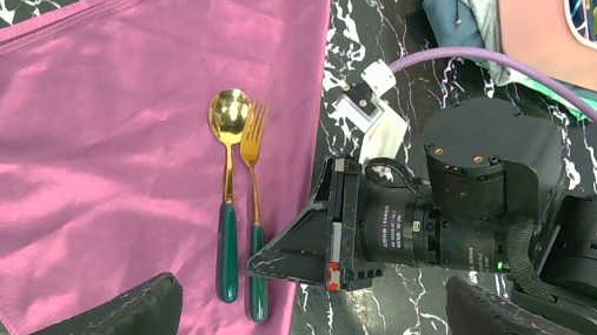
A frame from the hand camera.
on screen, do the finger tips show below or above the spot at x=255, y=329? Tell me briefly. In the image, the finger tips are above the spot at x=255, y=329.
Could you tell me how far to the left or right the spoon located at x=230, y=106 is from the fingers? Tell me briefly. Something like 8.0 cm left.
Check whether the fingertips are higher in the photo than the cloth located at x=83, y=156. No.
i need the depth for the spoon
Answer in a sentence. Its depth is about 39.9 cm.
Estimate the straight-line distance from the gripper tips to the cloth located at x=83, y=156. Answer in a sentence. It measures 28.2 cm.
